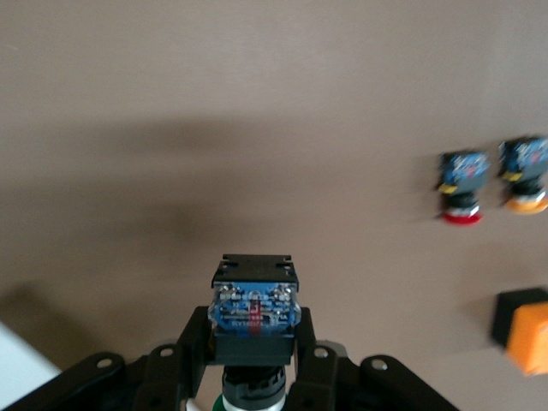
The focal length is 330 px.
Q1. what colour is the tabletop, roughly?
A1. beige / greyish tan

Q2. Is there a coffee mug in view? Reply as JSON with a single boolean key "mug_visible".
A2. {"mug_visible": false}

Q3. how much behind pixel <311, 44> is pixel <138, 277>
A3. 48 millimetres

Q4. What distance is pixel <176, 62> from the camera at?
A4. 290 millimetres

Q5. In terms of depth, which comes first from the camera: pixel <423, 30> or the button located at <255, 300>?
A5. the button located at <255, 300>

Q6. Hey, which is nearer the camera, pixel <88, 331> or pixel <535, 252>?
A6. pixel <88, 331>

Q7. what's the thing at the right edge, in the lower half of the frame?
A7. an orange and black block

